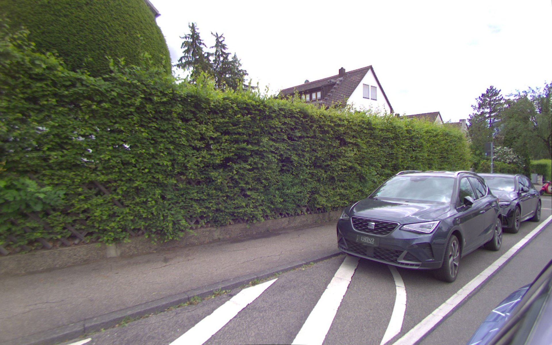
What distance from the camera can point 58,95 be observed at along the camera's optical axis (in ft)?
12.2

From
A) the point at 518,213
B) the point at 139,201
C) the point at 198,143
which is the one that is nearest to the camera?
the point at 139,201

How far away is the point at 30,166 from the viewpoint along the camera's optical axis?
3.68 meters

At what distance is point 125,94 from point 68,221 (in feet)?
6.24

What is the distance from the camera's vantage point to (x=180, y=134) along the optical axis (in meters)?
4.85

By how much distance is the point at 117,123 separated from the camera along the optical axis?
4.21m

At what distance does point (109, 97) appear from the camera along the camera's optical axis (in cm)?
402

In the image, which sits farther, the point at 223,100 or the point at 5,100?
the point at 223,100

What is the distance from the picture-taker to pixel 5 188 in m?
3.56

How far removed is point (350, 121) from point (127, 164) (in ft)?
18.3

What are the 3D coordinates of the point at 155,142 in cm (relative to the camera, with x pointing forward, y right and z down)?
(468, -191, -43)

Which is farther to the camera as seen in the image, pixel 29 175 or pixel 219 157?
pixel 219 157

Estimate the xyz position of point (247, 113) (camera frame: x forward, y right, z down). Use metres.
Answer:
(5.92, -0.53, -1.12)

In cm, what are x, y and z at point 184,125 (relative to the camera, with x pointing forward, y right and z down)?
(488, -150, -72)

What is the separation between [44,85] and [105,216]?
181cm

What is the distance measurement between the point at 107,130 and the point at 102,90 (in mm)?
556

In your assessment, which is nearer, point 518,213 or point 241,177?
point 241,177

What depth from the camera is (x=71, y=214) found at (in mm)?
4057

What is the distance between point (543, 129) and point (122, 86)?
96.7 feet

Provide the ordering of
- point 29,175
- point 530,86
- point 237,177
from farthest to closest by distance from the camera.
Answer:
point 530,86 > point 237,177 > point 29,175

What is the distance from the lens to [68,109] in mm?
3953

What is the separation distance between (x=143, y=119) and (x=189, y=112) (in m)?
0.81

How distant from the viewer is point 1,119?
133 inches
